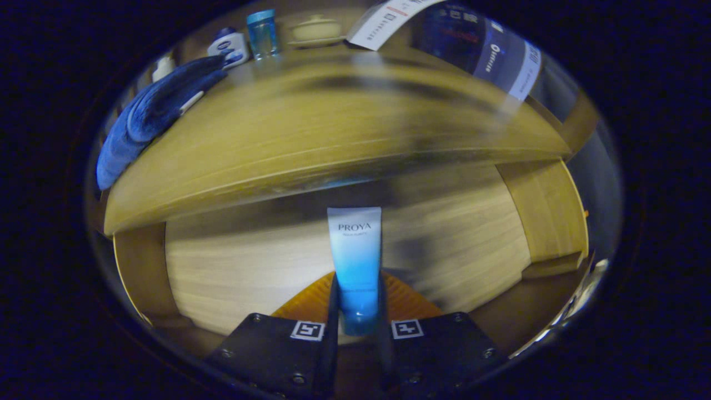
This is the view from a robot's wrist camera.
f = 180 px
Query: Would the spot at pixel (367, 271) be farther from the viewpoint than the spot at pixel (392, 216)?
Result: no
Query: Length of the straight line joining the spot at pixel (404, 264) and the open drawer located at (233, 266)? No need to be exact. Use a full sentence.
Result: A straight line from the spot at pixel (404, 264) to the open drawer located at (233, 266) would be 173 millimetres long.
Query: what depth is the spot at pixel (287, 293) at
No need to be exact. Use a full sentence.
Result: The range from the camera to the spot at pixel (287, 293) is 143 millimetres.
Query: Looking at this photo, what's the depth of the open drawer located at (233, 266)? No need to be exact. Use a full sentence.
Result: The open drawer located at (233, 266) is at a depth of 147 millimetres.
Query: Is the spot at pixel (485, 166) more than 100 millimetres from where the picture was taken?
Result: yes
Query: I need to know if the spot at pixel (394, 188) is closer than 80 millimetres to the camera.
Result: no
